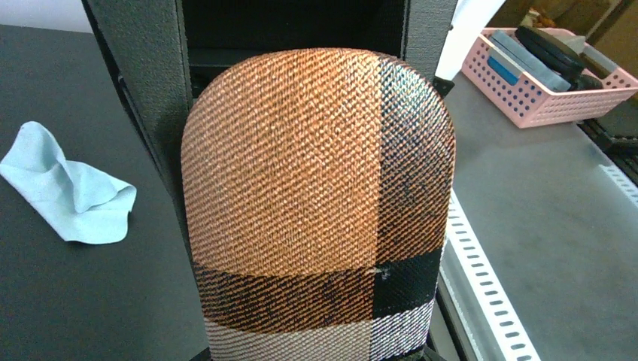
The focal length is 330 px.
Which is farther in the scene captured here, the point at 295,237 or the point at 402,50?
the point at 402,50

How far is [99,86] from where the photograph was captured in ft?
1.41

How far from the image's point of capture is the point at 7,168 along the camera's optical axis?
32.2 centimetres

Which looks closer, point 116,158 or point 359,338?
point 359,338

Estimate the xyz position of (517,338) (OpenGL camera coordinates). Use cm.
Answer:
(20.0, -15.9, -33.1)

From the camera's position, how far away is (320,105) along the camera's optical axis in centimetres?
6.6

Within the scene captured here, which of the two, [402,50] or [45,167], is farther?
[45,167]

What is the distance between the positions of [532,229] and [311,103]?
47.3 centimetres

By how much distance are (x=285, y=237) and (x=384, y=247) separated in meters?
0.02

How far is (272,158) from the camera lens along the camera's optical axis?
0.07 meters

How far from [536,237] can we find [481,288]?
13.4 cm

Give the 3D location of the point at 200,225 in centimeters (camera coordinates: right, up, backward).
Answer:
(-2.7, -1.0, -7.4)

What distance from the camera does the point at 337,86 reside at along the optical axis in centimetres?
6.6

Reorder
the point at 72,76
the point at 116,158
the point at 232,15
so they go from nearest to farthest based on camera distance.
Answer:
1. the point at 232,15
2. the point at 116,158
3. the point at 72,76

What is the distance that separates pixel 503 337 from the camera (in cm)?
32.9

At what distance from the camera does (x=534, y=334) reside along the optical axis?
339 millimetres

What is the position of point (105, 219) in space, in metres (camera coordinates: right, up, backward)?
(-0.210, -0.035, -0.315)

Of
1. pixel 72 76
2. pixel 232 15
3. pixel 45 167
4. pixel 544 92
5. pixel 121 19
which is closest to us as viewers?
pixel 121 19

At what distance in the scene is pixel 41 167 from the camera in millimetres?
328

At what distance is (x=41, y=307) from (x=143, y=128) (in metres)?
0.28

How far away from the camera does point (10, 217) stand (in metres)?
0.30

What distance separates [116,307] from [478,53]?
69.5 centimetres

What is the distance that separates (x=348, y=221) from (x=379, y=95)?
0.03 m
